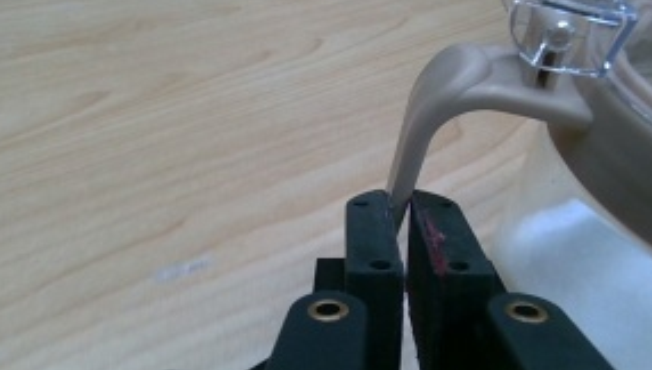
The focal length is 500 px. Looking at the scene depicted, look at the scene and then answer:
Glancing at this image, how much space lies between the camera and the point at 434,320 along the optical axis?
78 mm

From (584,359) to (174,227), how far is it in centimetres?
14.3

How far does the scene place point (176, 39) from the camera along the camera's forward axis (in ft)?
0.90

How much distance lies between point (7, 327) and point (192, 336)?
0.05 m

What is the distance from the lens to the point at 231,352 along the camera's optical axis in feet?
0.46

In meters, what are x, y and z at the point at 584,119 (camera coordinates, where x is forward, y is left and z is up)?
(0.092, -0.049, 0.012)

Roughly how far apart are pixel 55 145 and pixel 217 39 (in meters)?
0.11

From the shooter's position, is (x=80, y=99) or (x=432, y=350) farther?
(x=80, y=99)

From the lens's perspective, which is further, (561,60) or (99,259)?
(99,259)

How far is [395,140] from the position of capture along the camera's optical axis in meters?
0.22

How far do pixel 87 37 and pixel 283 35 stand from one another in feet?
0.34

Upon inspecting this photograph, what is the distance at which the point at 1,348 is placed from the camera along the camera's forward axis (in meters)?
0.14

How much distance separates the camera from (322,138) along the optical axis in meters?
0.22

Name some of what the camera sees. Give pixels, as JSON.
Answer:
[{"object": "clasp", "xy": [564, 17]}]

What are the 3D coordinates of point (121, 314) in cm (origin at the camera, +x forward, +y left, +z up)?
(14.8, 6.0, -3.8)

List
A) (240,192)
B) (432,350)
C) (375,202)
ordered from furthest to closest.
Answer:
(240,192), (375,202), (432,350)

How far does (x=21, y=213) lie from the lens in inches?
6.89

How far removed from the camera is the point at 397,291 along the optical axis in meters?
0.08
